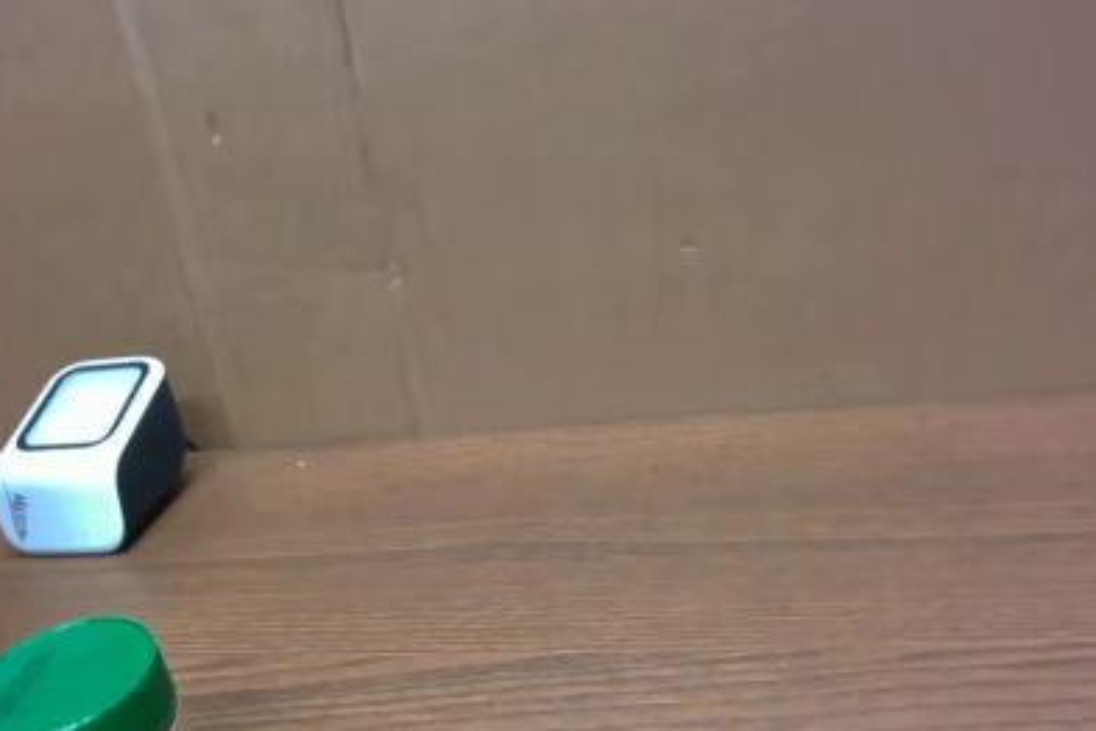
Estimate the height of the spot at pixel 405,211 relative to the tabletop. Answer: 15.7 cm
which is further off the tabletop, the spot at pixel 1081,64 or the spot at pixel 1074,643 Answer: The spot at pixel 1081,64
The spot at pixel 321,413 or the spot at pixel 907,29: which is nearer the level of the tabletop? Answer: The spot at pixel 321,413
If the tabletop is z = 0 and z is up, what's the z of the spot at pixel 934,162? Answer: 14.8 cm
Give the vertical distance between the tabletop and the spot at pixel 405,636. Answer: 0.0 cm
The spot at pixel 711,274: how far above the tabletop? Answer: 9.6 cm
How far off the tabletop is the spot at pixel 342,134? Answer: 20.9 cm
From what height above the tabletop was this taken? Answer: 25.6 cm
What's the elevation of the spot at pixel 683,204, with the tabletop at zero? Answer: 14.1 cm
